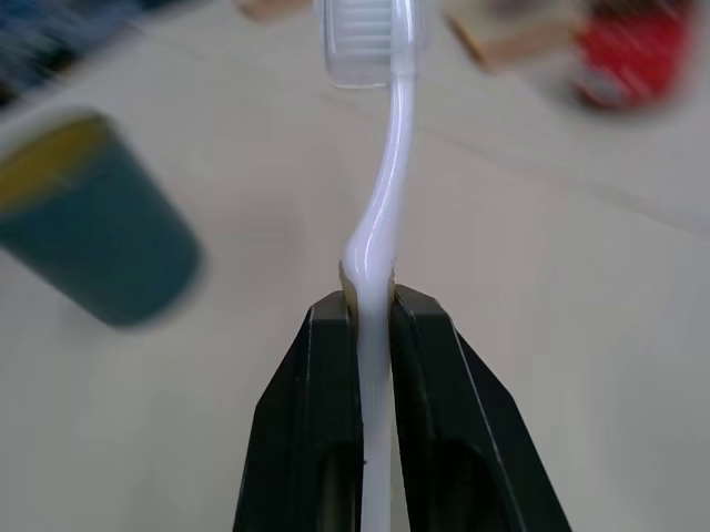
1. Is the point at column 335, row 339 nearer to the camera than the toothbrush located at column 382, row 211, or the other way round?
The closer one is the point at column 335, row 339.
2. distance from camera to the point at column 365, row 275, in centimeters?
It's about 9.2 centimeters away.
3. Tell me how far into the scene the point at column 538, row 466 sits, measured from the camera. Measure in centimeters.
That's 5.8 centimeters.
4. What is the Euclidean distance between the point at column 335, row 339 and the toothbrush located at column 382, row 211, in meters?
Estimated: 0.043 meters.
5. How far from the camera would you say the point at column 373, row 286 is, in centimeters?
I'd say 9.0 centimeters.
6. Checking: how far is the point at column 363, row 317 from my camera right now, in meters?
Its depth is about 0.088 meters.
